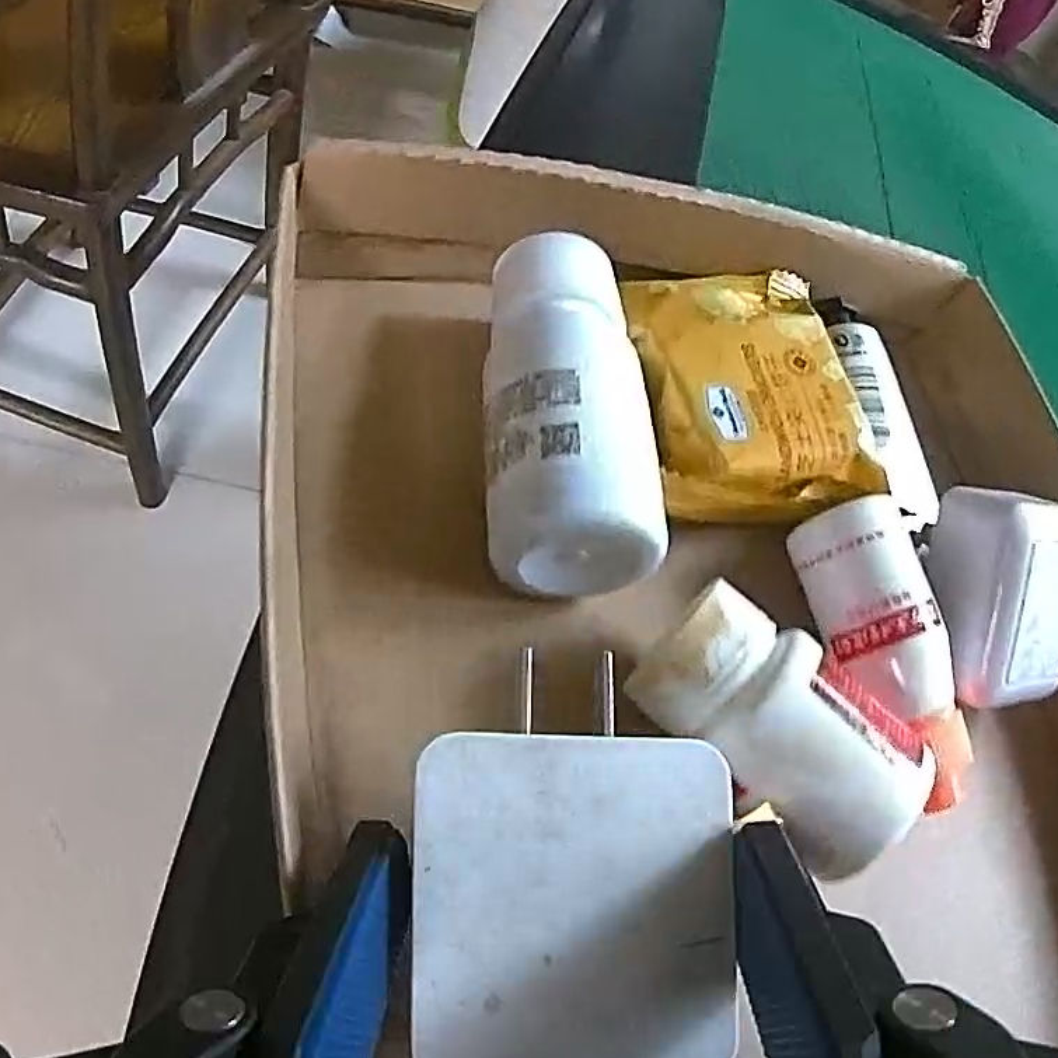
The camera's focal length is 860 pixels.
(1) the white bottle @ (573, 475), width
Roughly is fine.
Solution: Around 3 centimeters
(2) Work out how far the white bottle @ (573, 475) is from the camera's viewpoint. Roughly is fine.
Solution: Around 15 centimeters
